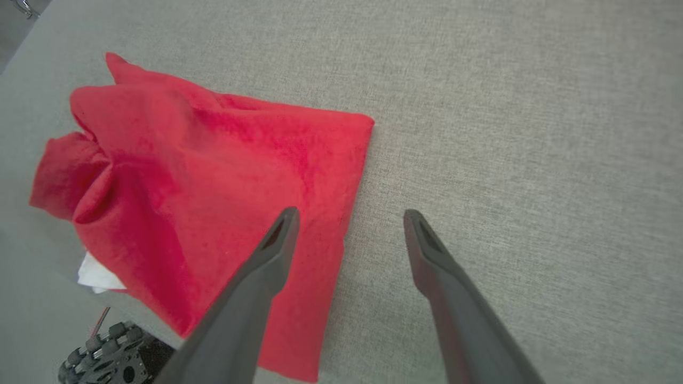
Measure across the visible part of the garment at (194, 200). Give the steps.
Physical size ≈ 15.0 cm
Opposite edges: (165, 320), (221, 93)
Size in pixels = √((221 − 165)² + (320 − 93)²) = 234 px
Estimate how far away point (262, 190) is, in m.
0.15
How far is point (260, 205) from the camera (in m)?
0.15
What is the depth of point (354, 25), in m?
0.19
